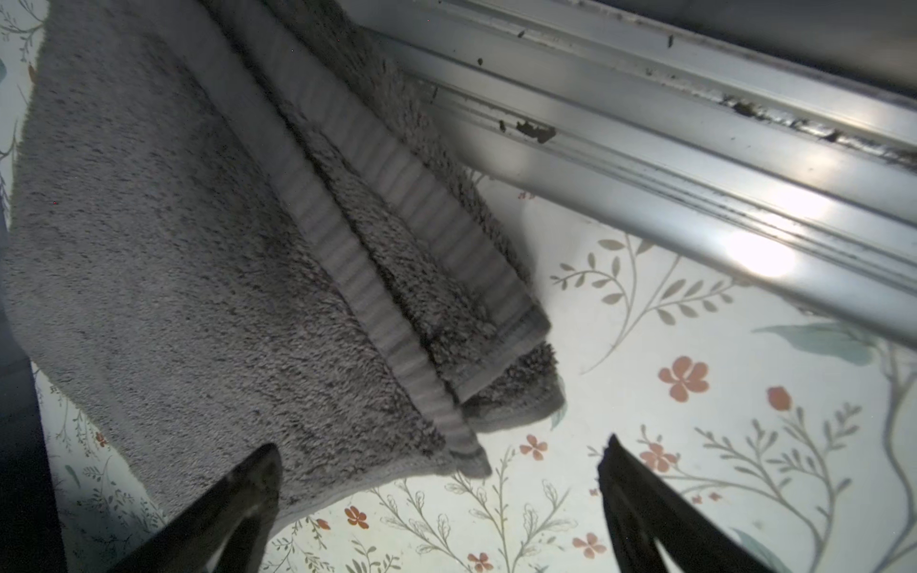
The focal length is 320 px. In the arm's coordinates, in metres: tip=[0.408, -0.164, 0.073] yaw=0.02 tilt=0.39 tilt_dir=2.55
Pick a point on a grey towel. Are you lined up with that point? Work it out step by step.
Grey towel: at (265, 277)
Going straight down, the gripper lands at: (457, 420)
Error right in the picture ≈ -0.075 m
Error up in the picture ≈ 0.044 m
Picture right, in the arm's axes = (cos(yaw), sin(yaw)) = (cos(0.02), sin(0.02)) = (1.000, 0.020)
Picture up, in the arm's axes = (-sin(yaw), cos(yaw)) = (-0.020, 1.000)
Move = error right × picture right + error up × picture up = -0.075 × (1.000, 0.020) + 0.044 × (-0.020, 1.000) = (-0.076, 0.042) m
Goal = tip + move = (0.408, -0.164) + (-0.076, 0.042) = (0.332, -0.122) m
Length of the move = √((-0.076)² + 0.042²) = 0.087 m
Lined up (within 0.02 m)? 0.087 ≥ 0.02, so no
